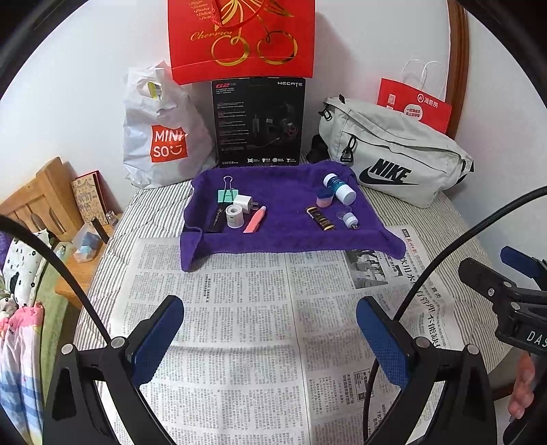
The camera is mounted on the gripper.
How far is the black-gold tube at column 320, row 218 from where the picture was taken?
approximately 14.5 in
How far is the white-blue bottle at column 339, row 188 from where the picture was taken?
approximately 15.8 in
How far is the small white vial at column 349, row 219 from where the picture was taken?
approximately 13.8 in
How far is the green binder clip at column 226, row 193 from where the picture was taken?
approximately 16.1 in
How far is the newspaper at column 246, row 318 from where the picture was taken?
approximately 10.1 in
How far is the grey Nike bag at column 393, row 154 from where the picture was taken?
approximately 15.1 in
